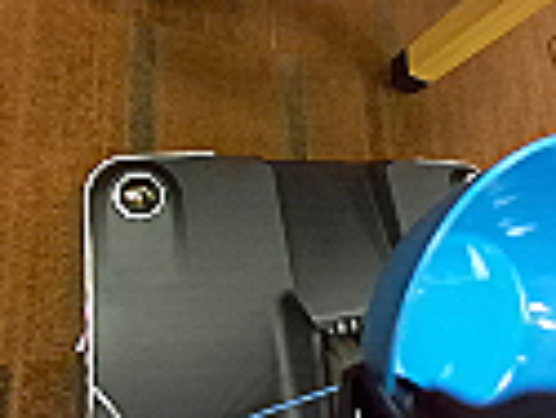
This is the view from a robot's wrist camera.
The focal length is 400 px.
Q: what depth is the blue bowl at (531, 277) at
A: About 18.5 cm.
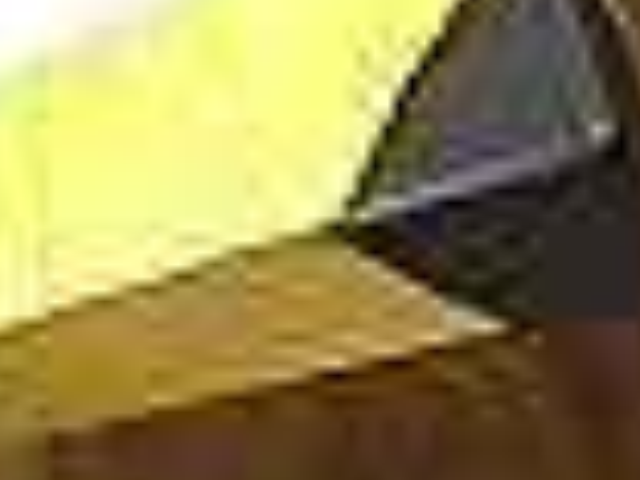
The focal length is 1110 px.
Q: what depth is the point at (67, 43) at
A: About 26.4 cm.
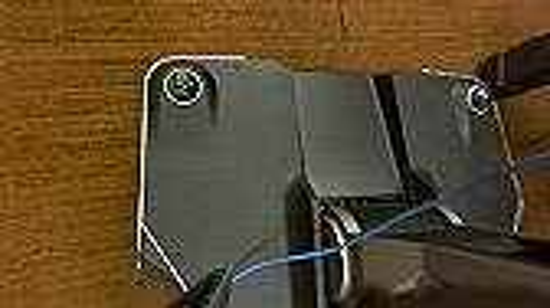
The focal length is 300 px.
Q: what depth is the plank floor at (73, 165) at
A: About 63.3 cm.
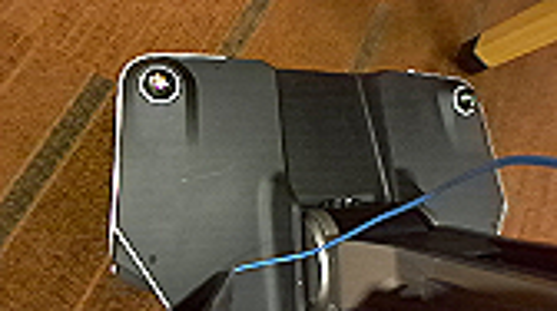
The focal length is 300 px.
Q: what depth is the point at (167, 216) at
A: About 38.4 cm.
